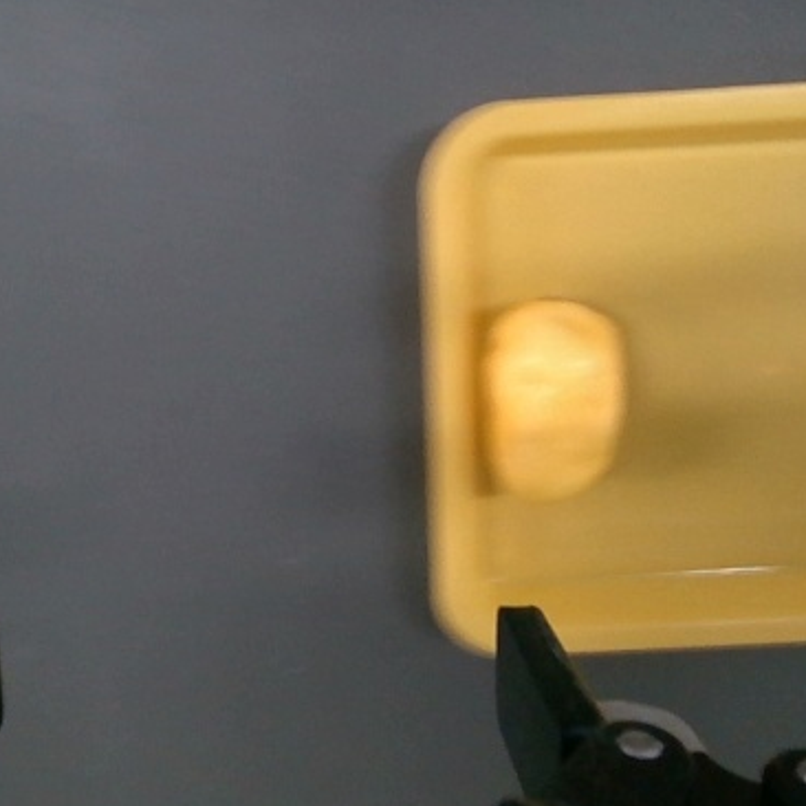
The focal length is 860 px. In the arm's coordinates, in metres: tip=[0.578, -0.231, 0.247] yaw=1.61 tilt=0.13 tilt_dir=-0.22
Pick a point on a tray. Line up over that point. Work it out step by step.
Tray: at (782, 245)
Spot straight below the gripper: (299, 358)
Gap right in the image ≈ 0.224 m
Gap up in the image ≈ 0.053 m
Image right, in the arm's axes = (cos(yaw), sin(yaw)) = (cos(1.61), sin(1.61)) = (-0.039, 0.999)
Image up, in the arm's axes = (-sin(yaw), cos(yaw)) = (-0.999, -0.039)
Move = gap right × image right + gap up × image up = 0.224 × (-0.039, 0.999) + 0.053 × (-0.999, -0.039) = (-0.062, 0.222) m
New position = tip + move = (0.578, -0.231) + (-0.062, 0.222) = (0.516, -0.009) m
Distance to move = √((-0.062)² + 0.222²) = 0.230 m
Already lined up (within 0.02 m)? 0.230 ≥ 0.02, so no
